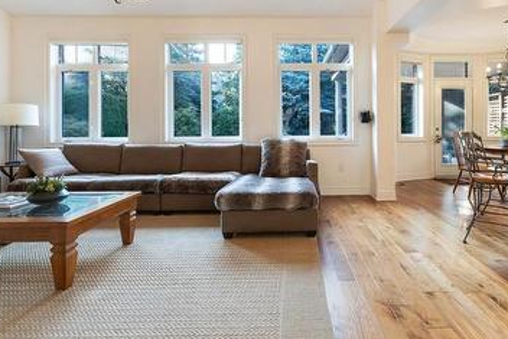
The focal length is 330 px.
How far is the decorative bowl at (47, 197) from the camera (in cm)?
244.8
